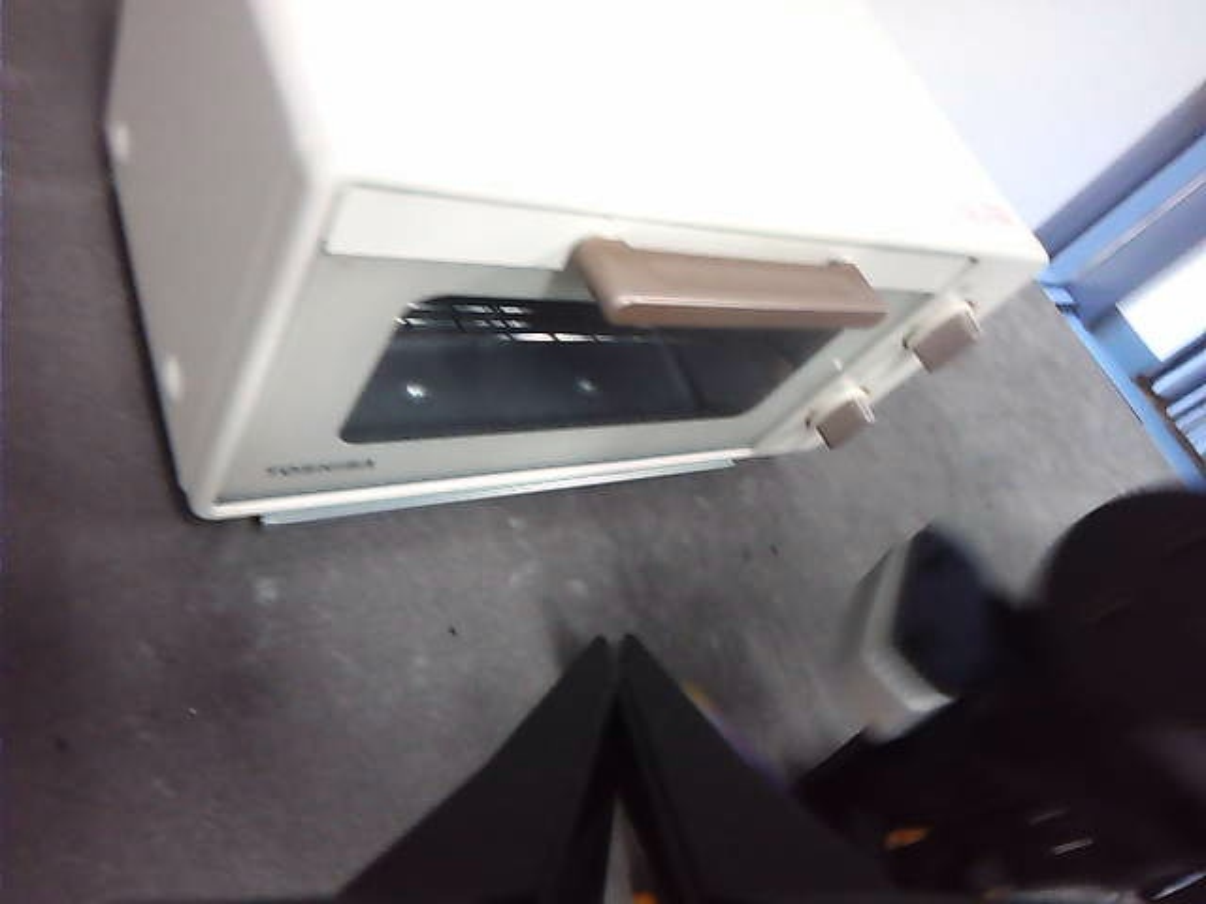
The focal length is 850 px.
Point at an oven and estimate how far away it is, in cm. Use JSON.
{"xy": [564, 113], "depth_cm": 26.2}
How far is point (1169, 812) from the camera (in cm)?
22.8
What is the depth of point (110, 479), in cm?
34.2
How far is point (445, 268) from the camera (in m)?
0.25
